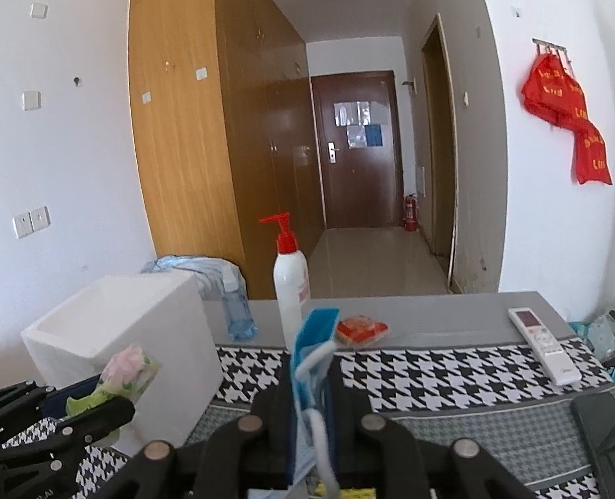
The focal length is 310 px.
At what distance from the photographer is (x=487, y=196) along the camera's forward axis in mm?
1343

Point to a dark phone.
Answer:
(610, 449)

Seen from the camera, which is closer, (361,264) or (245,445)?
(245,445)

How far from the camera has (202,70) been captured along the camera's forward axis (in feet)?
4.170

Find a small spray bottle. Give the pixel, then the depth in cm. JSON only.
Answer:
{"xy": [237, 318], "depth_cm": 46.8}

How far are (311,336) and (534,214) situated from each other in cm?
142.1

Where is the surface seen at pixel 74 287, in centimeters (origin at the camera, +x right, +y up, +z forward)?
(-104.0, -13.3, 106.0)

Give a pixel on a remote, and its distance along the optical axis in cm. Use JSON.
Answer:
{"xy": [543, 345], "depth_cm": 32.1}

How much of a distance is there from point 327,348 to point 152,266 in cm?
172.0

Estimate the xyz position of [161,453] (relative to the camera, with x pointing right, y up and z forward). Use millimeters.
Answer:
(-38, -51, 59)

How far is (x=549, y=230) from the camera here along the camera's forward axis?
3.548 feet

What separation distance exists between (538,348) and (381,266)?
2.331 m

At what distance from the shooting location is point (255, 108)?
1742 mm

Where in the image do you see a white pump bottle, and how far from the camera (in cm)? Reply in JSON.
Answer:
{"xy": [290, 290], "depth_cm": 40.0}

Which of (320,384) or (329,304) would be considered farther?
(329,304)

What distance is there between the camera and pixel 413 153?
3499 mm

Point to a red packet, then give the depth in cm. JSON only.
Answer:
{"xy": [362, 330], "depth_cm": 42.3}

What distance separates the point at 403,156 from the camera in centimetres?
353.1

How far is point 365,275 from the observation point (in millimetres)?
2486

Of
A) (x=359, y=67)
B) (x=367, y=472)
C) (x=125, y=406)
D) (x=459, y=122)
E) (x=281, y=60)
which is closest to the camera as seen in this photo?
(x=367, y=472)

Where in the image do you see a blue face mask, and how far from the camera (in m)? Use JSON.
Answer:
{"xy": [307, 385], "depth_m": 0.095}

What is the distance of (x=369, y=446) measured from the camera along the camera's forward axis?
0.222 ft

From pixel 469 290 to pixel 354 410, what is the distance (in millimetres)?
1883
